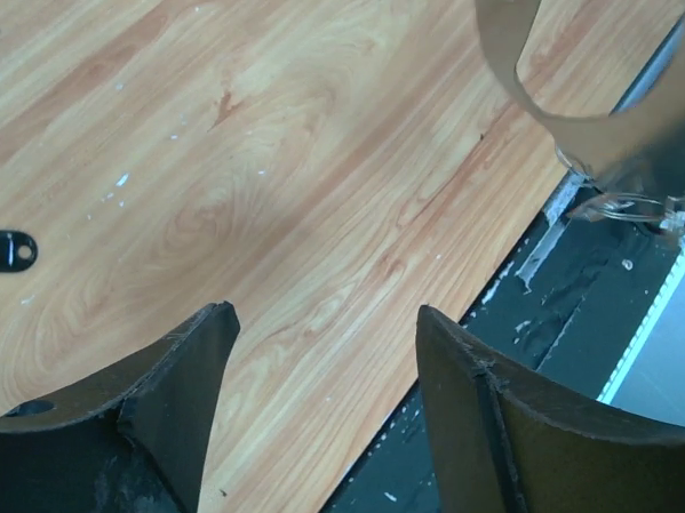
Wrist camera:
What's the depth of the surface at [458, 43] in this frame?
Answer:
14.2 inches.
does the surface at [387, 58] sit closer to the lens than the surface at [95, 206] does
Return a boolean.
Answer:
False
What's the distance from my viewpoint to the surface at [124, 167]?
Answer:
10.6 inches.
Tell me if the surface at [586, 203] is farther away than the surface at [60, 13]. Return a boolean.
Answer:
True
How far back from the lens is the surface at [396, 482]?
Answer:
12.0 inches.
